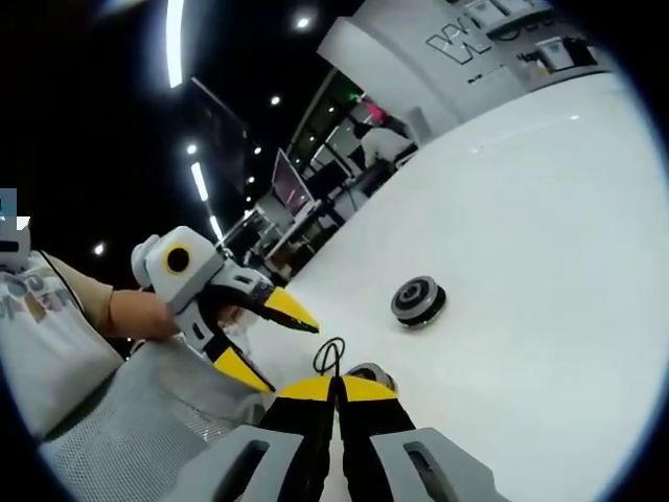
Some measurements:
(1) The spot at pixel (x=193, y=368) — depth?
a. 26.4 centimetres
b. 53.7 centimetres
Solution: a
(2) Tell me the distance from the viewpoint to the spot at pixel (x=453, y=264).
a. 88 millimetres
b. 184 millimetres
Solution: b
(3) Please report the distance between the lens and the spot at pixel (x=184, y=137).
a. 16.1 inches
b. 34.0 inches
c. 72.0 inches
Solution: c
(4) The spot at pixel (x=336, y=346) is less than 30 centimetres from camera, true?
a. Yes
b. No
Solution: a
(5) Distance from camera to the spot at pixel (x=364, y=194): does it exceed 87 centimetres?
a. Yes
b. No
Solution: a
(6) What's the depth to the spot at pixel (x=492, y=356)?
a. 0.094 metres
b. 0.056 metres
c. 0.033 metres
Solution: a
